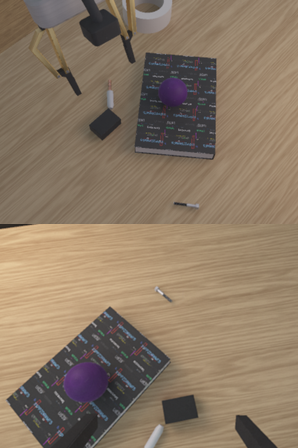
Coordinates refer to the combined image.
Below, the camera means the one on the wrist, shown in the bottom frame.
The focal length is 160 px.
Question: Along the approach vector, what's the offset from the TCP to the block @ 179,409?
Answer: 13 centimeters

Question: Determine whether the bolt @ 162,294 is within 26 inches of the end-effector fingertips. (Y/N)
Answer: Y

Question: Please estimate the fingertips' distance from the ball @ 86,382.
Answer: 14 centimeters

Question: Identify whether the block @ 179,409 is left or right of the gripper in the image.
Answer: right

